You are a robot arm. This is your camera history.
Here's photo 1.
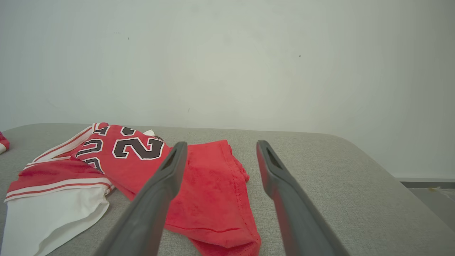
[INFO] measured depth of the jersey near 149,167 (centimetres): 26
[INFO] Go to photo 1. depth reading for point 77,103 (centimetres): 66
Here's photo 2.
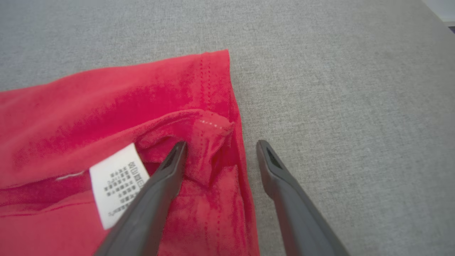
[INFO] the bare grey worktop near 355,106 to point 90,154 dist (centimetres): 17
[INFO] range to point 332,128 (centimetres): 12
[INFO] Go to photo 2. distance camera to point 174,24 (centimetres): 15
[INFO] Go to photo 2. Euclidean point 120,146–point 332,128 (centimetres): 13
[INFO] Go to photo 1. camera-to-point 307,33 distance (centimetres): 54
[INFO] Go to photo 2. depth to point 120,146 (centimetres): 10
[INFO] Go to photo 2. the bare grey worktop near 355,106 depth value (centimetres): 12
